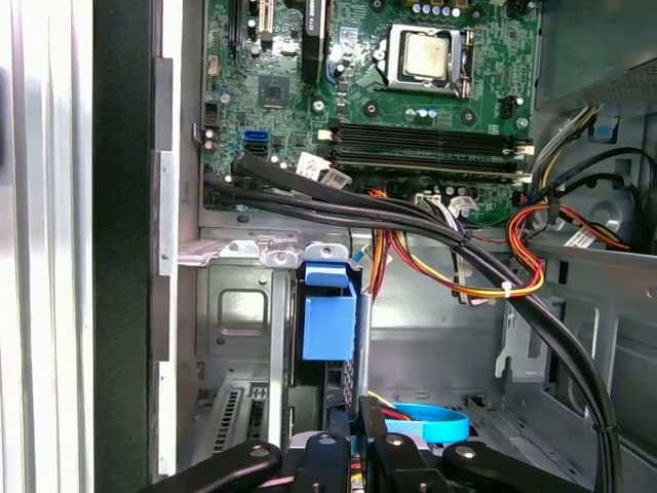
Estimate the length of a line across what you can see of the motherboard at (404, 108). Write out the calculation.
Real size ≈ 24.5 cm
Endpoints: (203, 103), (531, 112)
Size in pixels = √((531 − 203)² + (112 − 103)²) = 328 px
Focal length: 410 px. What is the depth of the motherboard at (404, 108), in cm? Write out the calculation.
Depth = focal length × real size ÷ size in pixels = 410 × 24.5 ÷ 328 = 30.6 cm
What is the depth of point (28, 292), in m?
0.299
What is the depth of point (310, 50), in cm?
22.6
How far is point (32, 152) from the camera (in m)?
0.292
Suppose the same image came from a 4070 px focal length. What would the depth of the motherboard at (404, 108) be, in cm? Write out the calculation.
Depth = focal length × real size ÷ size in pixels = 4070 × 24.5 ÷ 328 = 304.0 cm
